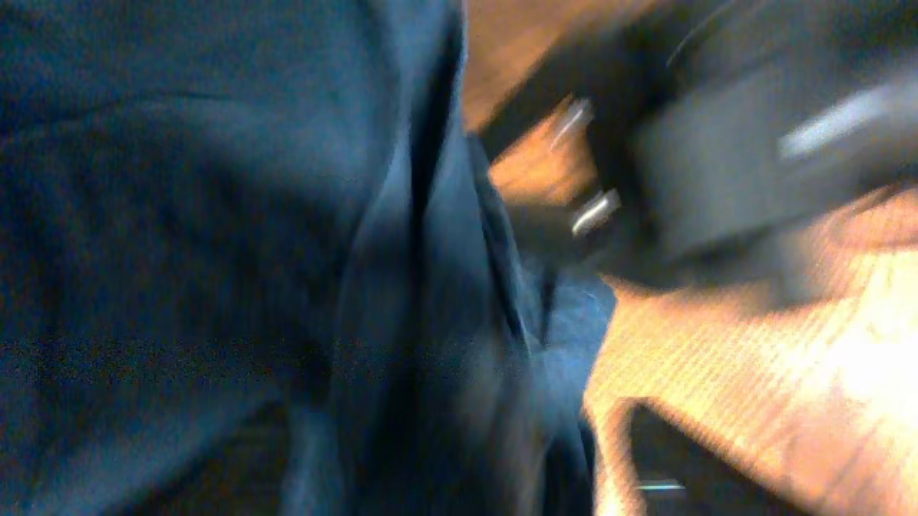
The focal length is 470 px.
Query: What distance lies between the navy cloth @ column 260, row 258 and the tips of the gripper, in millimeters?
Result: The fingertips are 139 mm from the navy cloth @ column 260, row 258.
